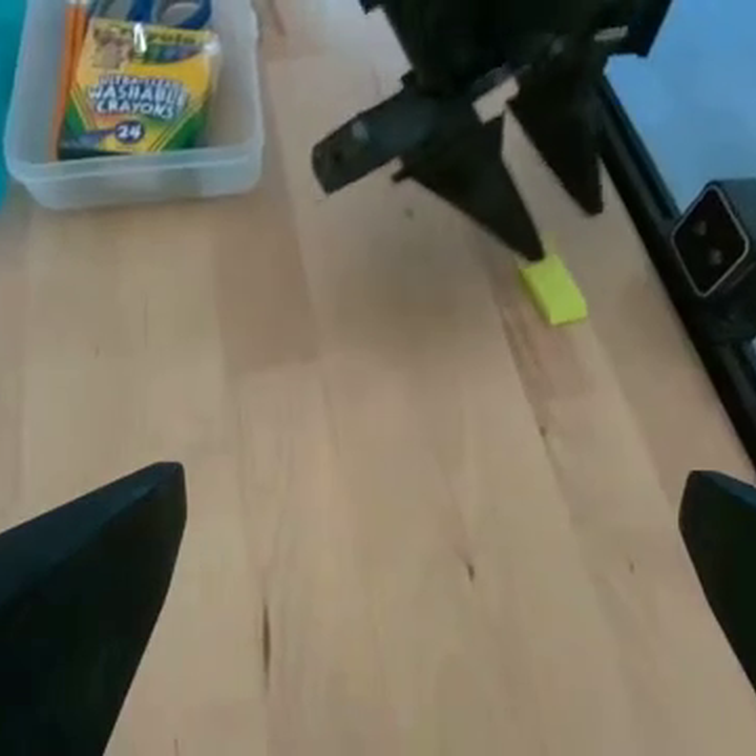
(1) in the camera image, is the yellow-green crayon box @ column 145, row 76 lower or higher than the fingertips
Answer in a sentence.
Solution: In the camera image, the yellow-green crayon box @ column 145, row 76 appears higher than the fingertips.
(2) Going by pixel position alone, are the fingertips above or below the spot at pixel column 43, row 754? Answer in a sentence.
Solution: In the photo, the fingertips are above the spot at pixel column 43, row 754.
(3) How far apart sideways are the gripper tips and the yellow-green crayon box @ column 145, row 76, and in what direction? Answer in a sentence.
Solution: The sideways correction needed to align the end effector with the yellow-green crayon box @ column 145, row 76 is 13.6 cm left.
